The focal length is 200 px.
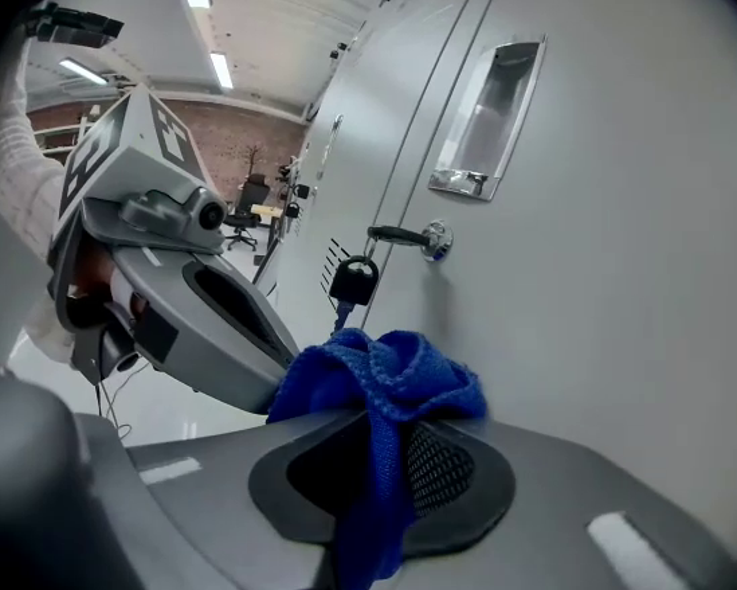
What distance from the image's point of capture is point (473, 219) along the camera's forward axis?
0.260 ft

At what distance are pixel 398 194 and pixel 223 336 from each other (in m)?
0.127

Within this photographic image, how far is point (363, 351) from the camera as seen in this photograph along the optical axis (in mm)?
103

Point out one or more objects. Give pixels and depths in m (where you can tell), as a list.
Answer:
- lock (414,235): 0.085 m
- door (615,249)

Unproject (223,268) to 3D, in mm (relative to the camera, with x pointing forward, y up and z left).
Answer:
(119, 18, 96)

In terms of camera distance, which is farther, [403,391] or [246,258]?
[246,258]

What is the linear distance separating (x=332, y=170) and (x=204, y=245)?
0.698 feet

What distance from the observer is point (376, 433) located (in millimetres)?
84

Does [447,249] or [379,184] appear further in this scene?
[379,184]

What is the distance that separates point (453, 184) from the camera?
0.290ft

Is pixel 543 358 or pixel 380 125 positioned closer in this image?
pixel 543 358

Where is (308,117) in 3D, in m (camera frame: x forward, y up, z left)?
(3.497, 3.802, 1.368)

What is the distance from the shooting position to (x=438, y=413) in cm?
8.0

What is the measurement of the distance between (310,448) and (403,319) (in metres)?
0.080

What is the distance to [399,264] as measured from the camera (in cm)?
12.2

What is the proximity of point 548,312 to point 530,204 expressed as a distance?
0.130ft

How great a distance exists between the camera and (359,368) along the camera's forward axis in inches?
3.66

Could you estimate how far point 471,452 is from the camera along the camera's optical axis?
51 millimetres
